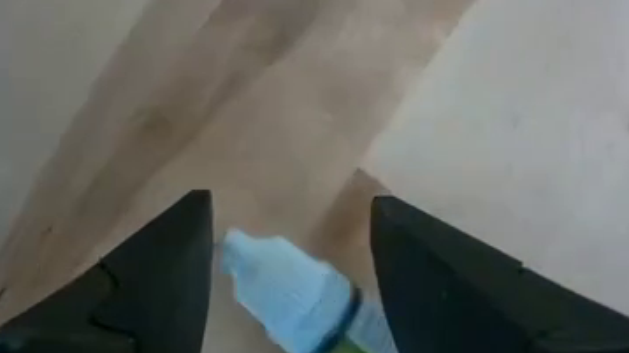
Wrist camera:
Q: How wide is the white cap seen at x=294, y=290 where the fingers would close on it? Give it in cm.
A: I'd say 1.5 cm.
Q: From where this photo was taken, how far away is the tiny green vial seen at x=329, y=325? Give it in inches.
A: Looks like 4.2 in.
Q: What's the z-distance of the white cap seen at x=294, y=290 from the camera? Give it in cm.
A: 10.7 cm or so.
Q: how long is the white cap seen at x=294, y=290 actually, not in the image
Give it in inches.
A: Somewhere around 1.1 in.
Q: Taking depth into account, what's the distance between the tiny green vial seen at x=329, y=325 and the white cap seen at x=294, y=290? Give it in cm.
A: ~0.9 cm
